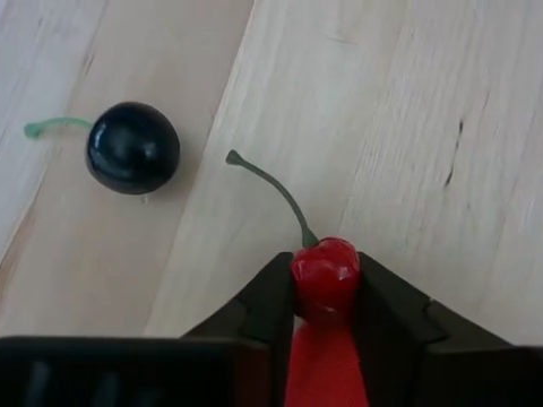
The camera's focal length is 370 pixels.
Input: At what distance from the camera does the green stem @ (65, 121) appear?
Output: Estimated at 0.105 metres.
Input: Looking at this photo, what's the depth of the bright red cherry @ (325, 271)?
Output: Close to 0.086 metres.
Input: How far back from the lens is the point at (40, 183)?
Output: Depth: 0.105 metres.
Input: What's the distance from my viewpoint to the point at (304, 257)?
Output: Its depth is about 0.088 metres.
